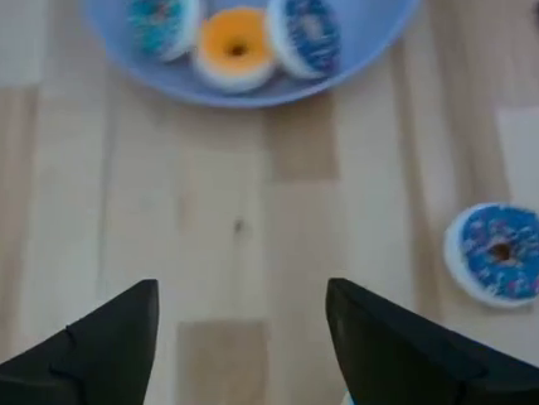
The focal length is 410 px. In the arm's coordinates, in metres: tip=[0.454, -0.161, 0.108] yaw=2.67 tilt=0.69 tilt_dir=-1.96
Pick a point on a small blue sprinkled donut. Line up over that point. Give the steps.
Small blue sprinkled donut: at (503, 254)
Where the gripper would land: (244, 335)
Error right in the image ~ 0.120 m
Error up in the image ~ 0.033 m
Image right, in the arm's axes = (cos(yaw), sin(yaw)) = (cos(2.67), sin(2.67)) = (-0.891, 0.454)
Image up, in the arm's axes = (-sin(yaw), cos(yaw)) = (-0.454, -0.891)
Move = error right * image right + error up * image up = 0.120 * (-0.891, 0.454) + 0.033 * (-0.454, -0.891) = (-0.122, 0.025) m
Target = tip + move = (0.454, -0.161) + (-0.122, 0.025) = (0.332, -0.136) m
Length of the move = sqrt((-0.122)**2 + 0.025**2) = 0.125 m
Already lined up (within 0.02 m)? 0.125 >= 0.02, so no
